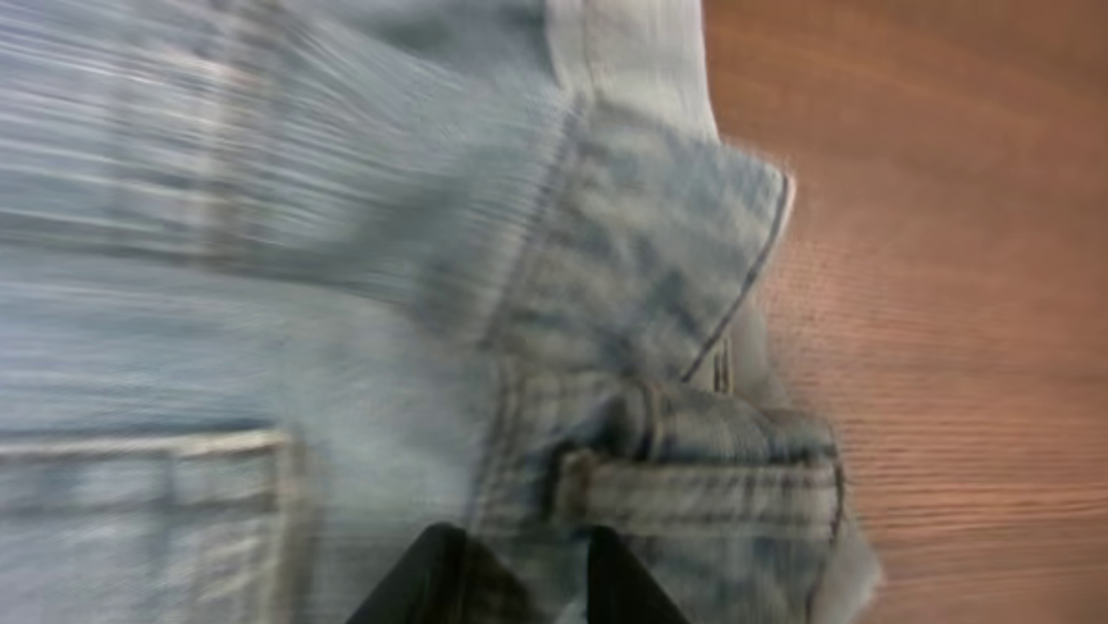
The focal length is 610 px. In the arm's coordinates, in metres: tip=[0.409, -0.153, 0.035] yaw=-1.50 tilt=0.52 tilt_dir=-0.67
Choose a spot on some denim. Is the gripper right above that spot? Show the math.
Denim: at (351, 242)
Going straight down, the gripper lands at: (453, 480)
Error right in the picture ≈ -0.020 m
Error up in the picture ≈ 0.052 m
Picture right, in the arm's axes = (cos(yaw), sin(yaw)) = (cos(-1.50), sin(-1.50)) = (0.071, -0.997)
Picture up, in the arm's axes = (-sin(yaw), cos(yaw)) = (0.997, 0.071)
Move = error right × picture right + error up × picture up = -0.020 × (0.071, -0.997) + 0.052 × (0.997, 0.071) = (0.050, 0.024) m
New position = tip + move = (0.409, -0.153) + (0.050, 0.024) = (0.459, -0.129) m
Distance to move = √(0.050² + 0.024²) = 0.055 m
Lined up (within 0.02 m)? 0.055 ≥ 0.02, so no
